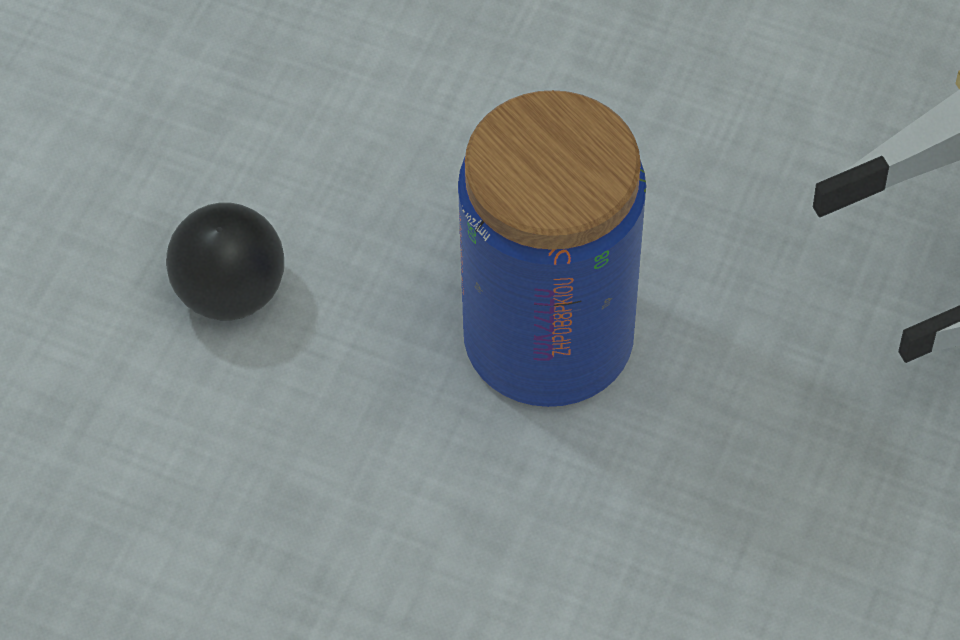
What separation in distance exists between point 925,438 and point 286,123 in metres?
0.36

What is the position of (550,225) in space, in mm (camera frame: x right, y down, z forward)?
(30, -40, 1035)

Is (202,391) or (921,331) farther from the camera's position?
(202,391)

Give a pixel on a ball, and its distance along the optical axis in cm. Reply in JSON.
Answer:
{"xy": [225, 261], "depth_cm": 114.7}

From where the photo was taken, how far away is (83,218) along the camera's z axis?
122.3cm

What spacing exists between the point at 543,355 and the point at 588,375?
3.4cm

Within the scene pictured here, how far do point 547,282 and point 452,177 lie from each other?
18.5 centimetres

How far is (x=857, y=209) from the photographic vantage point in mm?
1219

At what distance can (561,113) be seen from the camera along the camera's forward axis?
1.06 meters

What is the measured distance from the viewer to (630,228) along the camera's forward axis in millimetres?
1057

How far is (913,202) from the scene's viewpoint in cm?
122.1

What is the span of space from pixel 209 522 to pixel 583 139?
0.836 ft

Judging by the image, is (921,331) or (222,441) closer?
(921,331)

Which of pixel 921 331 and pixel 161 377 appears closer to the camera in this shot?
pixel 921 331

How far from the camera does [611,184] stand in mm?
1045

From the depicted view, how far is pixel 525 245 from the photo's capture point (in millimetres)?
1045

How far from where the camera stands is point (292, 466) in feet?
3.77

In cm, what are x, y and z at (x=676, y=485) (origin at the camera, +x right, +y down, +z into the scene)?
(9.2, 7.7, 114.2)
